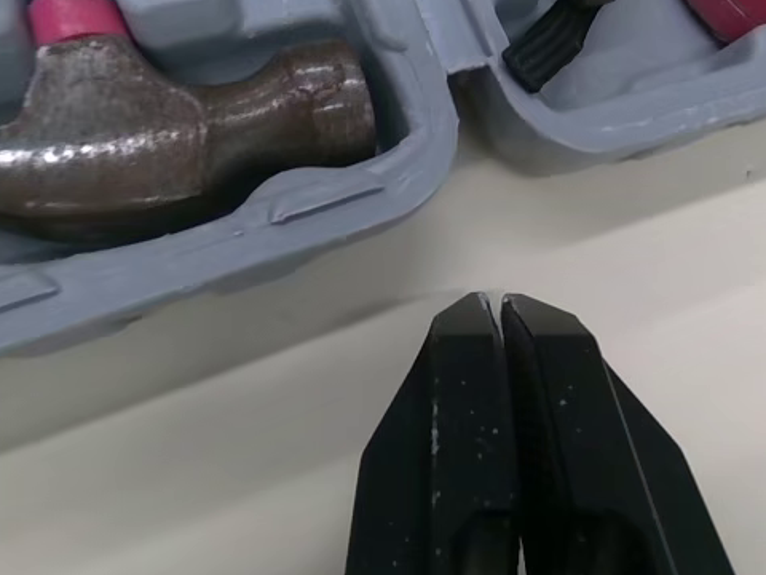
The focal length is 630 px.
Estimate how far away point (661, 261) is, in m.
0.114
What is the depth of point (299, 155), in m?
0.090
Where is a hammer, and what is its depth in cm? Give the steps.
Pixel: (117, 155)
Edge pixels: (36, 56), (375, 134)
Apparent size = √((375 − 36)² + (134 − 56)²) = 348 px
Actual size ≈ 4.6 cm
Depth = focal length × actual size ÷ apparent size = 630 × 4.6 ÷ 348 = 8.3 cm
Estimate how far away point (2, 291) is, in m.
0.074
